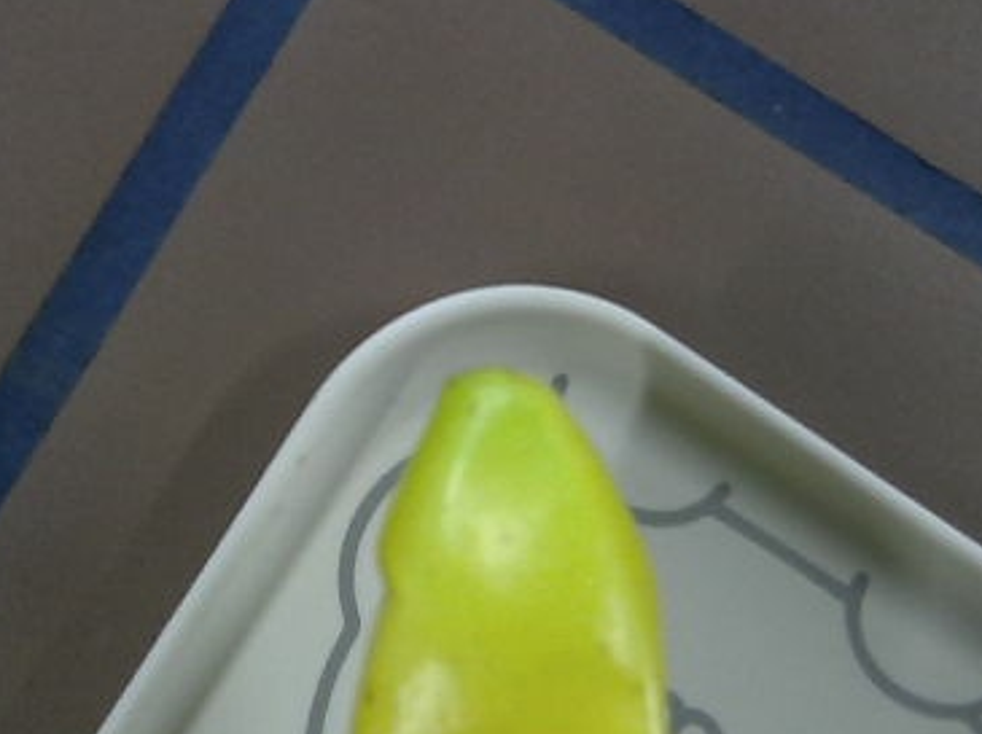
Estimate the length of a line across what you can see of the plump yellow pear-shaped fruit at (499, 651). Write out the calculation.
Actual size ≈ 3.2 cm
Edge pixels: (372, 651), (660, 651)
Size in the image = 660 − 372 = 288 px
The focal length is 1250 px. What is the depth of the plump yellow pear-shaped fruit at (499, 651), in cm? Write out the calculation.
Depth = focal length × actual size / size in the image = 1250 × 3.2 / 288 = 13.9 cm
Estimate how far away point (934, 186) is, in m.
0.194
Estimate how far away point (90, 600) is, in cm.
17.8
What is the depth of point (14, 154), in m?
0.179
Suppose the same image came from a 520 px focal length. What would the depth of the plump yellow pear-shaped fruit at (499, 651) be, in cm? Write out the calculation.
Depth = focal length × actual size / size in the image = 520 × 3.2 / 288 = 5.8 cm
